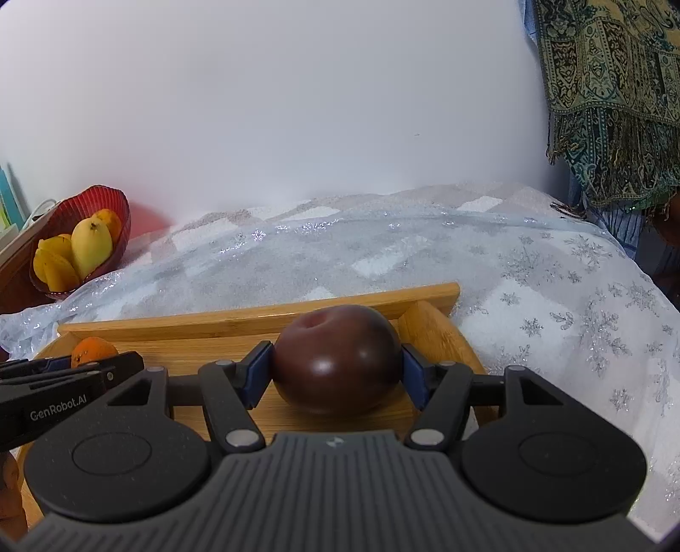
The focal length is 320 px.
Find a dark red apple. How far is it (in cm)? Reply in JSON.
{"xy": [336, 357], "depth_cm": 11.4}
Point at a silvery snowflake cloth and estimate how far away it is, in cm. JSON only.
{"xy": [553, 297], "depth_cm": 21.0}
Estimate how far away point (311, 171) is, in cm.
49.1
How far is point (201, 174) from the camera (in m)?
0.487
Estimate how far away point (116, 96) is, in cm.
38.7
